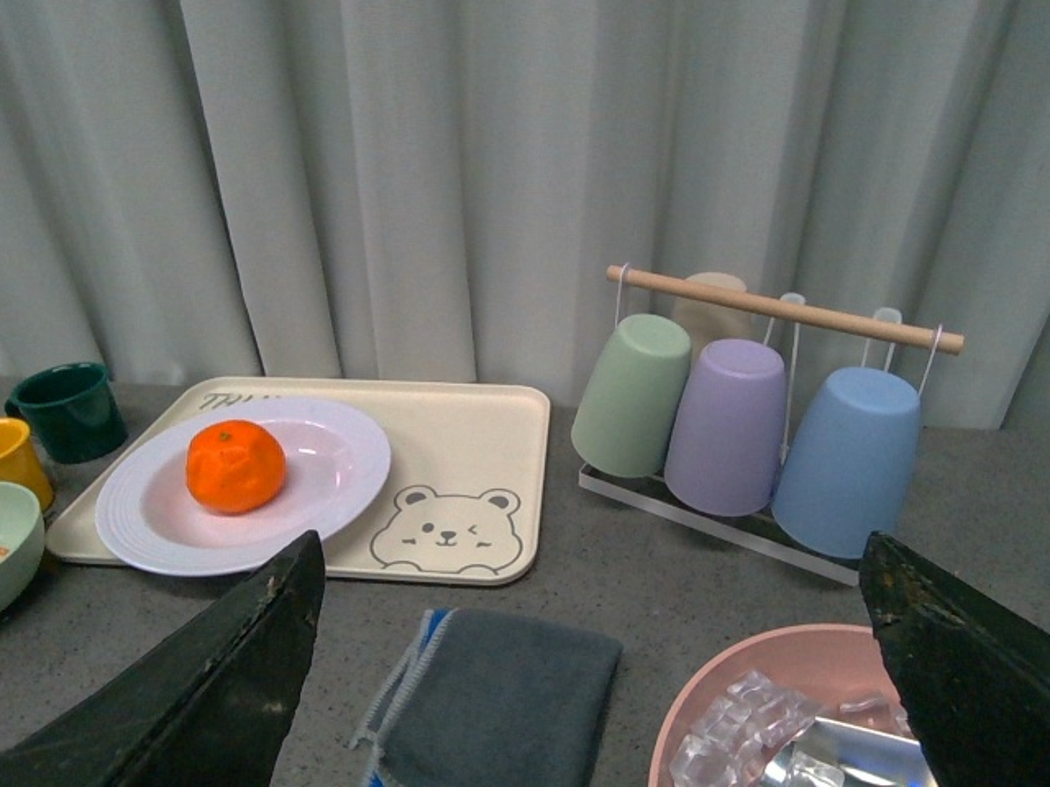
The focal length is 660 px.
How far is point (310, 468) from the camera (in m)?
0.587
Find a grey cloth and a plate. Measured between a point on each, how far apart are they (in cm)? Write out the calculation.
Grey cloth: at (494, 700), depth ≈ 37.1 cm
Plate: at (151, 523), depth ≈ 48.9 cm
Gap in the image plane ≈ 27.6 cm
Depth gap = 48.9 - 37.1 = 11.8 cm
Total distance = sqrt(gap in the image plane^2 + depth gap^2) = sqrt(27.6^2 + 11.8^2) = 30.0 cm
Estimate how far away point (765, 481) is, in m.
0.444
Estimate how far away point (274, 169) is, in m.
0.576
